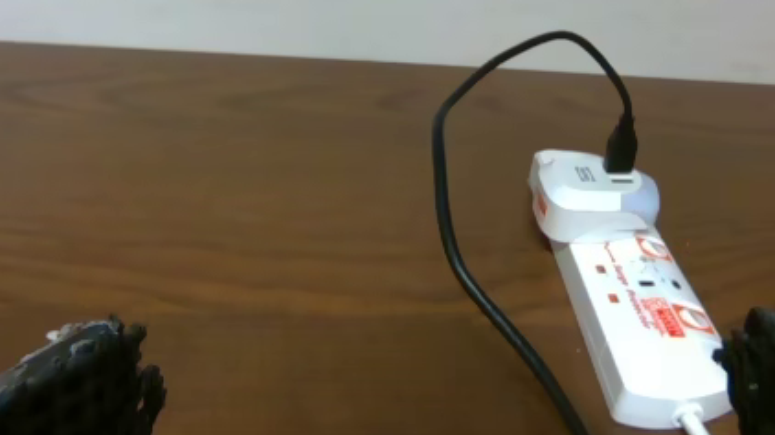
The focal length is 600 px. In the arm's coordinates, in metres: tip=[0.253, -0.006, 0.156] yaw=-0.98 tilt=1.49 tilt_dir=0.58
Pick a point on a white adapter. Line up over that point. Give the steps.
White adapter: pixel (592, 186)
Going straight down, the gripper lands: below the image
Gap right in the image ~ 0.104 m
Gap up in the image ~ 0.225 m
Image right, in the arm's axes = (cos(yaw), sin(yaw)) = (cos(-0.98), sin(-0.98)) = (0.557, -0.830)
Image up, in the arm's axes = (-sin(yaw), cos(yaw)) = (0.830, 0.557)
Move = gap right * image right + gap up * image up = 0.104 * (0.557, -0.830) + 0.225 * (0.830, 0.557) = (0.245, 0.039) m
Goal = tip + move = (0.253, -0.006) + (0.245, 0.039) = (0.498, 0.033) m
Distance to move = sqrt(0.245**2 + 0.039**2) = 0.248 m
Lined up to begin with (within 0.02 m)? 0.248 >= 0.02, so no
